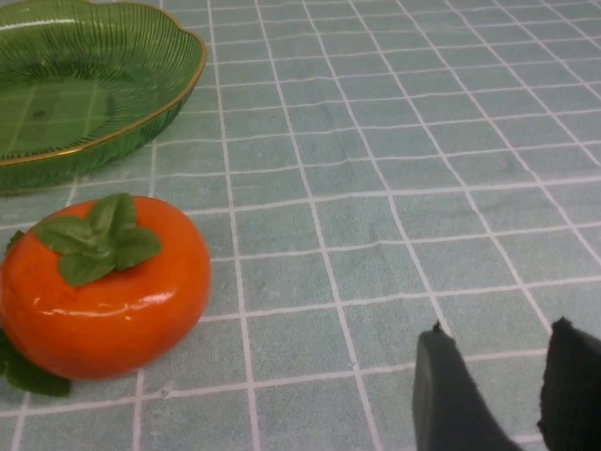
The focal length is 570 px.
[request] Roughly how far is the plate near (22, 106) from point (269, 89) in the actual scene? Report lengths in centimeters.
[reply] The distance is about 17.7 centimeters.
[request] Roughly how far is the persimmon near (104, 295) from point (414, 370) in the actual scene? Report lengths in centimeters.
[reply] The distance is about 13.1 centimeters.
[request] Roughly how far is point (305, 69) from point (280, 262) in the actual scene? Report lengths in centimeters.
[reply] The distance is about 20.6 centimeters.
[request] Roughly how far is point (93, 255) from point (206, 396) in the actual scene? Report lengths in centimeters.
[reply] The distance is about 7.5 centimeters.
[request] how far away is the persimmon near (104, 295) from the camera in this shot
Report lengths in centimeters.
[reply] About 20.6 centimeters from the camera.
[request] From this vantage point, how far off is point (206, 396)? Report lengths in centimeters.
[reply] Close to 23.6 centimeters.
